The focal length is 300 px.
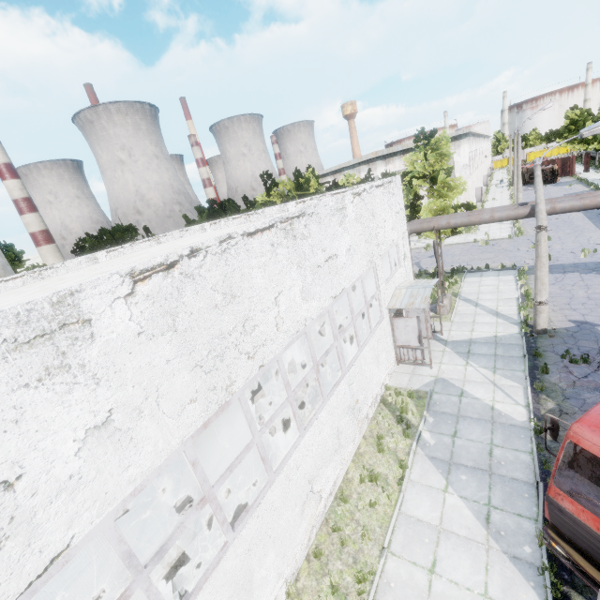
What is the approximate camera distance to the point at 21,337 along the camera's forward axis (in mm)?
3182

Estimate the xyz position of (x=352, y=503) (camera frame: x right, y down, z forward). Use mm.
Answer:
(1493, 5745, 8453)

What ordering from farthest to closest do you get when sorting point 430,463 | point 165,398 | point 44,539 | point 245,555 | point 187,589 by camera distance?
point 430,463 → point 187,589 → point 245,555 → point 165,398 → point 44,539

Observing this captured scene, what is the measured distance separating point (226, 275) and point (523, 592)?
859 centimetres

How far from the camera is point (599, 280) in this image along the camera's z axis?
649 inches

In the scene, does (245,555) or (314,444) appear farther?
(314,444)

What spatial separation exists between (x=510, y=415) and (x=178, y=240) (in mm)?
21757

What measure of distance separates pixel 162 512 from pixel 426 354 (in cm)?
1201

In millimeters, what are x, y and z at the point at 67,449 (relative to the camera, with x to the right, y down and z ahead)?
(-2712, 1747, 3506)

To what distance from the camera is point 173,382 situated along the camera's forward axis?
182 inches

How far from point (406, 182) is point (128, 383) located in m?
21.3

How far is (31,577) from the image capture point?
3223 mm

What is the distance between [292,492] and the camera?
7.09 meters

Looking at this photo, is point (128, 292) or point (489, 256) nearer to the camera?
point (128, 292)

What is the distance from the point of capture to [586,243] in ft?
71.8

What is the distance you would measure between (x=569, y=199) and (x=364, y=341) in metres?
10.9

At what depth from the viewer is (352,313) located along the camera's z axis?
1009cm

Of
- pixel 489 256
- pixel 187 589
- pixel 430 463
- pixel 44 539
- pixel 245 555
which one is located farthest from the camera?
pixel 489 256

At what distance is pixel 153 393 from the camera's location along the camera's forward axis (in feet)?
14.3

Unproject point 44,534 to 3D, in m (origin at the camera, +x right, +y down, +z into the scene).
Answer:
(-2.83, 2.60, 3.32)

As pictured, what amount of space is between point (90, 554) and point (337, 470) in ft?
25.3

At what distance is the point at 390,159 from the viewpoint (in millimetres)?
35250

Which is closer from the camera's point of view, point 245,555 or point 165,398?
point 165,398
